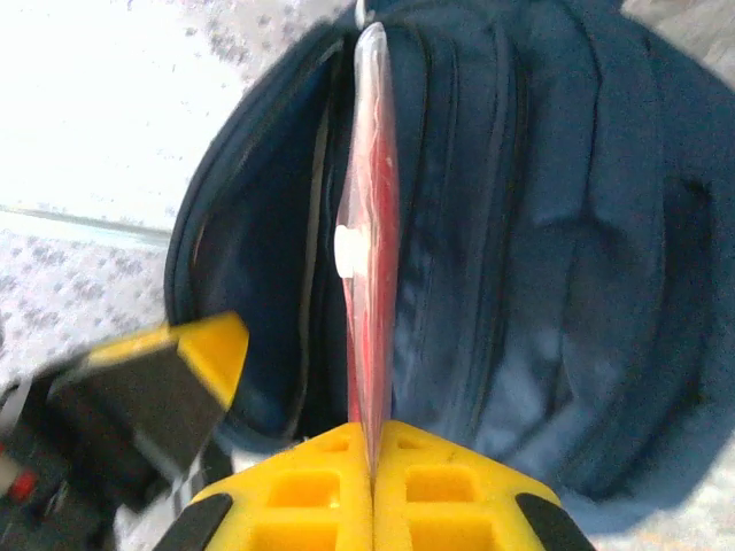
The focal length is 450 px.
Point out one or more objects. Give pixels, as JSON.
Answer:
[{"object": "red packet", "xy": [370, 230]}]

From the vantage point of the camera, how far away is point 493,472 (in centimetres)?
6.9

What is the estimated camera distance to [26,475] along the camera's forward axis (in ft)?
0.45

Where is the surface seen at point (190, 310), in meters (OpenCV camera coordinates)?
(-0.080, 0.015, 0.201)

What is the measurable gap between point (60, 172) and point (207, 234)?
27.00 inches

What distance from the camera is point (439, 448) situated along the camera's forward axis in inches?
3.06

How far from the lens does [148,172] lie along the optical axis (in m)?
0.74

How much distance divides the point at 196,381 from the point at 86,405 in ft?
0.13

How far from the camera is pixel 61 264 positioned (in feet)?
2.62

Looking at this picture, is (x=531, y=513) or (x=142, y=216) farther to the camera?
(x=142, y=216)

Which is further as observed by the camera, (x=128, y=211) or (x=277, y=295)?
(x=128, y=211)

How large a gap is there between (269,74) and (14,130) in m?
0.63

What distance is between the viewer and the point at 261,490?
6.5 centimetres

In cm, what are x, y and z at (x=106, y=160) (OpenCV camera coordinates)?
(-41.4, -18.3, 70.0)

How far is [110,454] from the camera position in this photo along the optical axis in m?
0.17

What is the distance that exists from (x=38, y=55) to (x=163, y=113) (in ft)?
0.49

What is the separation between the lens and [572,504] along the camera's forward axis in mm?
184

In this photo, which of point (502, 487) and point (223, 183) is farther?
point (223, 183)
